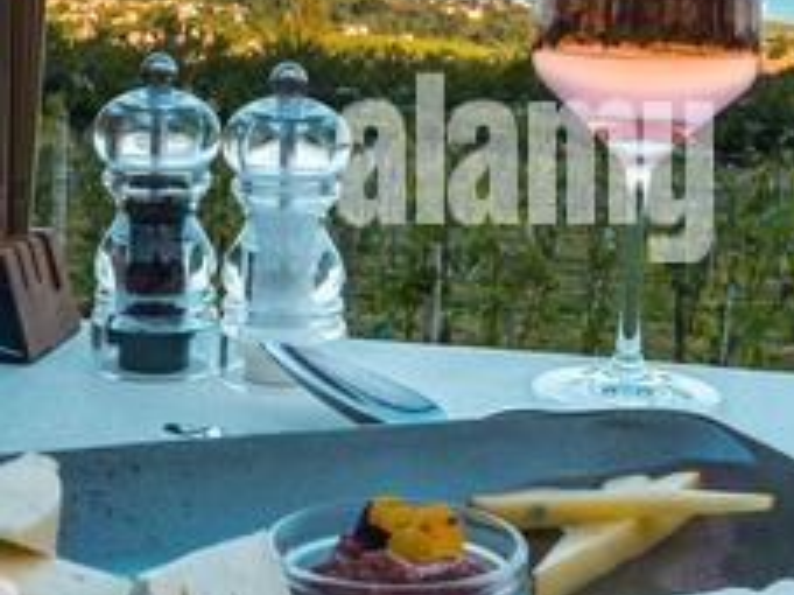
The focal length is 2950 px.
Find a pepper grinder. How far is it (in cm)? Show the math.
Position in the image: (285, 225)
Edges: (271, 383), (295, 64)
Size in pixels = sqrt((295 - 271)**2 + (383 - 64)**2) = 320 px
Actual size ~ 13.0 cm
Depth = focal length * actual size / size in pixels = 2950 * 13.0 / 320 = 119.8 cm
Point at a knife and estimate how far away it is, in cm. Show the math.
Position in the image: (351, 386)
Edges: (264, 348), (442, 418)
Size in pixels = sqrt((442 - 264)**2 + (418 - 348)**2) = 191 px
Actual size ~ 6.8 cm
Depth = focal length * actual size / size in pixels = 2950 * 6.8 / 191 = 105.0 cm
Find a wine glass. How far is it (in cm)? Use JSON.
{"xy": [645, 29], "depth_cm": 104.8}
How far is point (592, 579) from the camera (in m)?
0.88
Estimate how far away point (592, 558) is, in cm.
87.4
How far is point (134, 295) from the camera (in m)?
1.16
